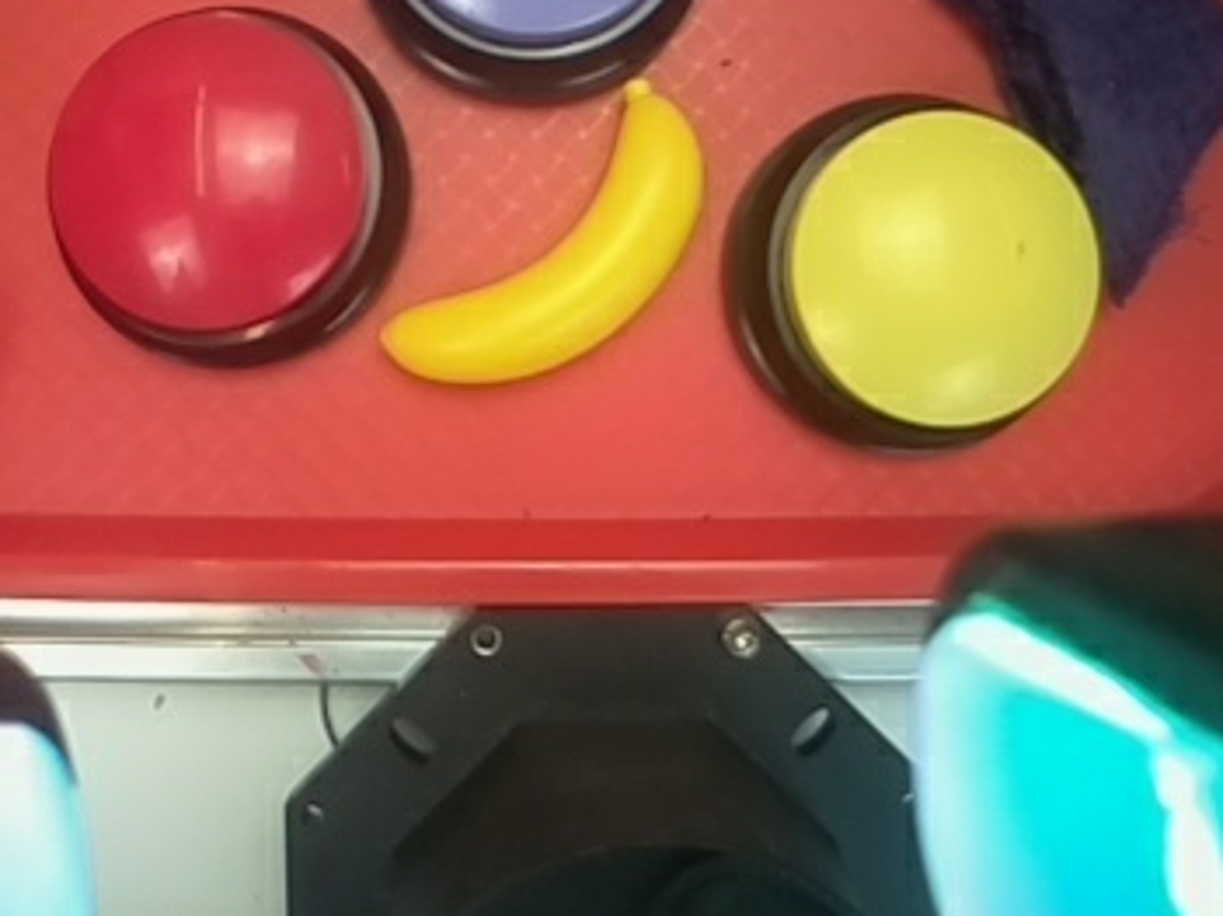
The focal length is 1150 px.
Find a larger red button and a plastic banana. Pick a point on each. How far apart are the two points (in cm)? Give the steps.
Larger red button: pixel (214, 168), depth: about 24.8 cm
Plastic banana: pixel (562, 266), depth: about 26.2 cm
Offset in the image plane: about 7.9 cm
Depth offset = 26.2 - 24.8 = 1.4 cm
Total distance = sqrt(offset in the image plane^2 + depth offset^2) = sqrt(7.9^2 + 1.4^2) = 8.0 cm
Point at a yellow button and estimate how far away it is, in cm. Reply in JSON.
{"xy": [942, 266], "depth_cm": 24.6}
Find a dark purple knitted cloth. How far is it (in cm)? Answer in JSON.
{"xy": [1081, 36], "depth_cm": 27.1}
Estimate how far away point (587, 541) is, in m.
0.273
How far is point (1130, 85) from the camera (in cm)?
27.3
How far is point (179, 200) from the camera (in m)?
0.248
